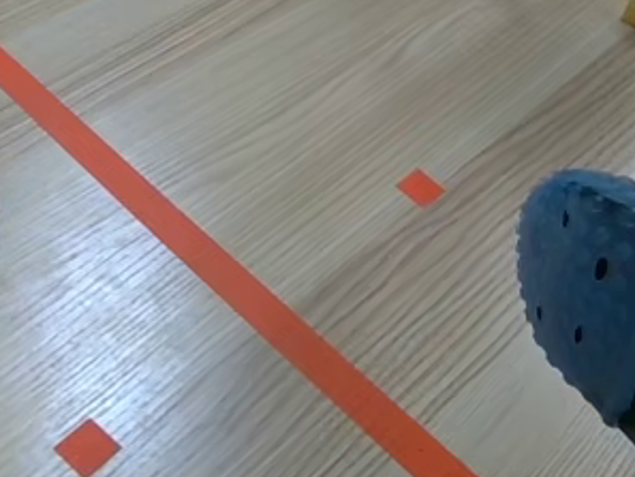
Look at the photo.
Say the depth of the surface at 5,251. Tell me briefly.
15.6in from the camera.
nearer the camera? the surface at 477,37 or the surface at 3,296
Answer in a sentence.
The closer one is the surface at 3,296.
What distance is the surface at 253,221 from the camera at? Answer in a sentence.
The camera is 16.9in from the surface at 253,221.
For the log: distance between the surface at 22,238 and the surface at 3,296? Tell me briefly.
About 1.4in.
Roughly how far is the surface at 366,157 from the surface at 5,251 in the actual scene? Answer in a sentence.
The distance is about 7.8in.
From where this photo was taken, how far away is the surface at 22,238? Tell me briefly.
About 15.8in.
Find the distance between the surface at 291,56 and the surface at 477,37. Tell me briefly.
About 4.8in, straight-line.
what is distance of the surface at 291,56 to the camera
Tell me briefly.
Somewhere near 20.1in.
